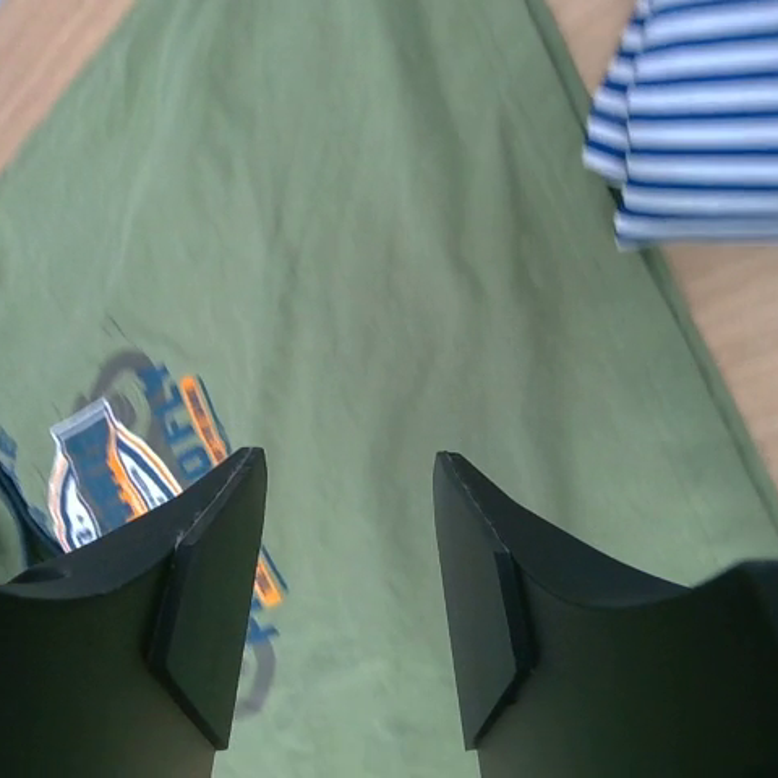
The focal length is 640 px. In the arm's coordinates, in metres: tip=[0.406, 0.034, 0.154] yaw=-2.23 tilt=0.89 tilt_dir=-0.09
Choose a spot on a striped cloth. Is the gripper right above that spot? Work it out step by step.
Striped cloth: pixel (731, 120)
Spot straight below the gripper: (531, 391)
Error right in the picture ≈ 0.066 m
Error up in the picture ≈ 0.089 m
Picture right, in the arm's axes = (cos(yaw), sin(yaw)) = (cos(-2.23), sin(-2.23)) = (-0.612, -0.790)
Picture up, in the arm's axes = (-sin(yaw), cos(yaw)) = (0.790, -0.612)
Move = error right · picture right + error up · picture up = 0.066 · (-0.612, -0.790) + 0.089 · (0.790, -0.612) = (0.030, -0.107) m
Target = tip + move = (0.406, 0.034) + (0.030, -0.107) = (0.436, -0.073) m
Distance to move = √(0.030² + (-0.107)²) = 0.111 m
Lined up (within 0.02 m)? 0.111 ≥ 0.02, so no
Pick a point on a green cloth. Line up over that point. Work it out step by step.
Green cloth: pixel (324, 209)
Spot straight below the gripper: (531, 391)
Error right in the picture ≈ -0.100 m
Error up in the picture ≈ 0.077 m
Picture right, in the arm's axes = (cos(yaw), sin(yaw)) = (cos(-2.23), sin(-2.23)) = (-0.612, -0.790)
Picture up, in the arm's axes = (-sin(yaw), cos(yaw)) = (0.790, -0.612)
Move = error right · picture right + error up · picture up = -0.100 · (-0.612, -0.790) + 0.077 · (0.790, -0.612) = (0.122, 0.032) m
Target = tip + move = (0.406, 0.034) + (0.122, 0.032) = (0.528, 0.066) m
Distance to move = √(0.122² + 0.032²) = 0.126 m
Lined up before the move (within 0.02 m)? 0.126 ≥ 0.02, so no
